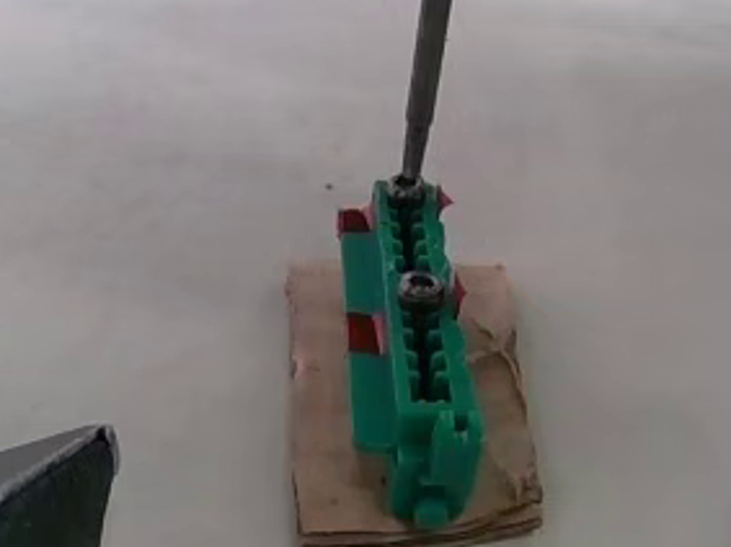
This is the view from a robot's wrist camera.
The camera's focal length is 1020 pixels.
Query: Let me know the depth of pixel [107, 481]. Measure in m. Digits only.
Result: 0.095
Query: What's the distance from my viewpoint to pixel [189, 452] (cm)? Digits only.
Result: 11.7
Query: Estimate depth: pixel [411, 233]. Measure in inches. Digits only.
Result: 5.1
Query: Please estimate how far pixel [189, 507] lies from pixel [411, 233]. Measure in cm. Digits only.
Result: 4.3
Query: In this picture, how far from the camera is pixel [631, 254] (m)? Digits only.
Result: 0.155
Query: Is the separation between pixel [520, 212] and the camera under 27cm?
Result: Yes.
